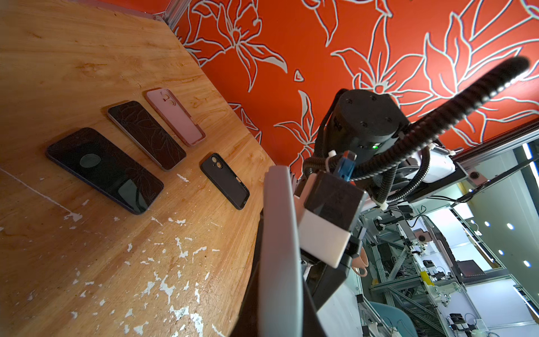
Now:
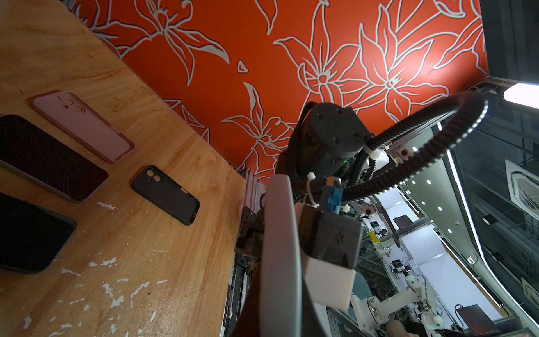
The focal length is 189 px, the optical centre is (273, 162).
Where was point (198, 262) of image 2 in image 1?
[243, 243]
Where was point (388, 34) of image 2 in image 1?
[459, 43]
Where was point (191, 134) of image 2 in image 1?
[247, 133]
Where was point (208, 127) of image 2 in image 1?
[261, 130]
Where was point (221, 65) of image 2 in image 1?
[280, 74]
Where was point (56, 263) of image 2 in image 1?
[149, 211]
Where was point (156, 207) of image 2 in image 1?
[216, 188]
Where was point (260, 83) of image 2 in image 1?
[313, 92]
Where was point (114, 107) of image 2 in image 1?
[194, 104]
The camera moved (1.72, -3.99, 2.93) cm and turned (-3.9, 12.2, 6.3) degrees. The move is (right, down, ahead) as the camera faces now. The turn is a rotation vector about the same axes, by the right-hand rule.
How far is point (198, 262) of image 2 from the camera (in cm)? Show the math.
Match in image 1: (243, 243)
Lens distortion: small, but non-square pixels can throw off triangulation
Estimated depth ~ 41.3 cm
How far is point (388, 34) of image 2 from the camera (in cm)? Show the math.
Match in image 1: (459, 43)
Lens distortion: small, but non-square pixels can throw off triangulation
Estimated depth ~ 60.8 cm
